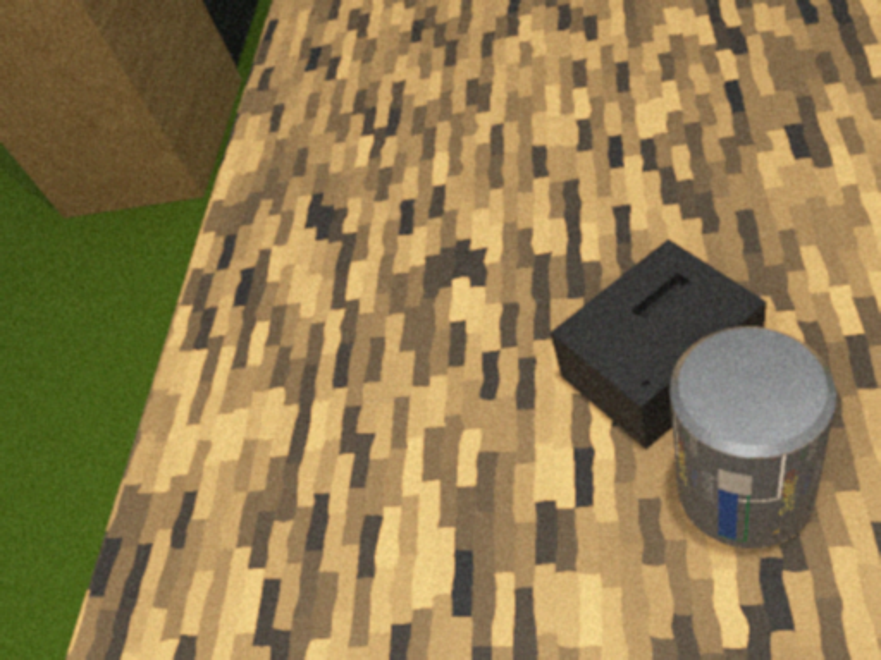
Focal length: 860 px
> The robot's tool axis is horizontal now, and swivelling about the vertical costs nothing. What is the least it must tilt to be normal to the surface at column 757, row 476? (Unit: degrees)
0
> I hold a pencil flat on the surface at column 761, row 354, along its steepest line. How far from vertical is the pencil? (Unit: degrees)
90
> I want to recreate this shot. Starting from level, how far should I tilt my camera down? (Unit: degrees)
50
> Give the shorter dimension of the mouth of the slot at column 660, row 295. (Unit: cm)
1.0
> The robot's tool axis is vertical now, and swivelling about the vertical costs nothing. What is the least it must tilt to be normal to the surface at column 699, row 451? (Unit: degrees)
90
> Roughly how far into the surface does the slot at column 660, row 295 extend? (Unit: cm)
1.0
